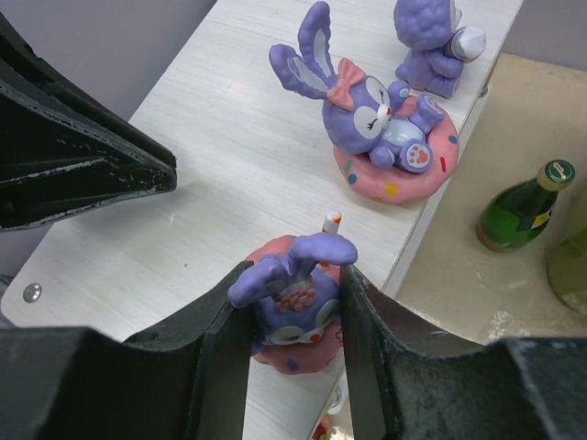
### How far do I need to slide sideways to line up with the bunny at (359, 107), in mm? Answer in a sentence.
The left/right displacement of the bunny at (359, 107) relative to the tool tip is 27 mm right.

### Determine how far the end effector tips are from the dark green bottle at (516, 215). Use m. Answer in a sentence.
Measured at the fingertips, my distance to the dark green bottle at (516, 215) is 0.351 m.

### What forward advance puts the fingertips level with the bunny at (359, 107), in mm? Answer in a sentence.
Looking down the gripper's axis, the fingertips are behind the bunny at (359, 107) by 56 mm.

